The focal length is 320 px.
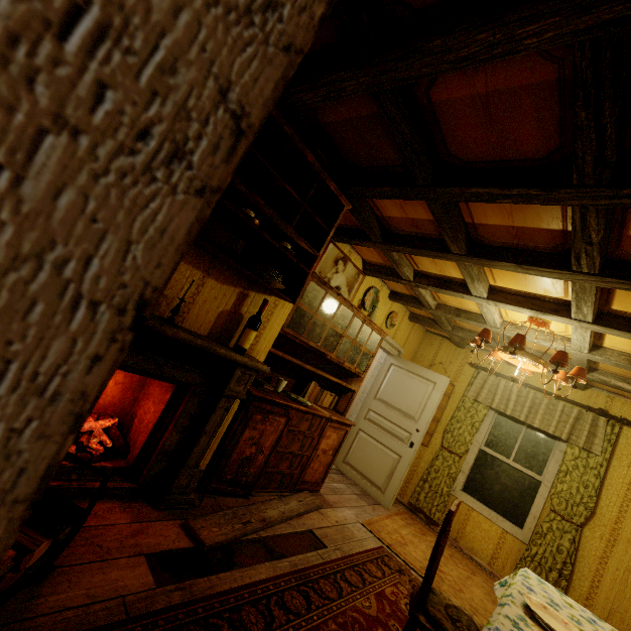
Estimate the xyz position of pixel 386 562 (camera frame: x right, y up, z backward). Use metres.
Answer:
(0.71, -2.46, -3.21)

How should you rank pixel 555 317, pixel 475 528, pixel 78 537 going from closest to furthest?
pixel 78 537, pixel 555 317, pixel 475 528

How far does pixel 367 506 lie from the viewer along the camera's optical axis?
443 centimetres

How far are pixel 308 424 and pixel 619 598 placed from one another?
4.06 m

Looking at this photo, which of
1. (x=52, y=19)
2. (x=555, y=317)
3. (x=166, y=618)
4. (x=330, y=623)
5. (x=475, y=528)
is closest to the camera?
(x=52, y=19)

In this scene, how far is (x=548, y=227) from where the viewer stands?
2080mm

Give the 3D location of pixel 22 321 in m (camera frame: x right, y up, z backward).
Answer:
(-0.25, 0.00, -0.28)

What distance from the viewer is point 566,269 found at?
2200 millimetres

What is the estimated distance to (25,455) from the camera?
12.3 inches

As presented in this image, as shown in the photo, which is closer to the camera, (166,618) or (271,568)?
(166,618)

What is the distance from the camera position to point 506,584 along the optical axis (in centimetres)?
221

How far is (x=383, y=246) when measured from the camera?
3.31 metres

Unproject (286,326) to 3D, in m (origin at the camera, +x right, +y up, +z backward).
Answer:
(-0.27, -0.10, -3.10)

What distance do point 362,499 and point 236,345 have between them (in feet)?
11.3

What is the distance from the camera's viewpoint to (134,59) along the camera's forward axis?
0.28m

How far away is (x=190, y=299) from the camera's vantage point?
7.42ft

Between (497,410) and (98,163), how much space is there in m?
5.94

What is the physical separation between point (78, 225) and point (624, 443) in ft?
19.4

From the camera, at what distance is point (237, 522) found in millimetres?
2560

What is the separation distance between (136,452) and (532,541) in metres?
4.90

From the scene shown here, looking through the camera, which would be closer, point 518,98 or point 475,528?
point 518,98

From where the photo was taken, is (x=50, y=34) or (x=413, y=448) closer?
(x=50, y=34)

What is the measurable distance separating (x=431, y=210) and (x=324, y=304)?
1.42 meters
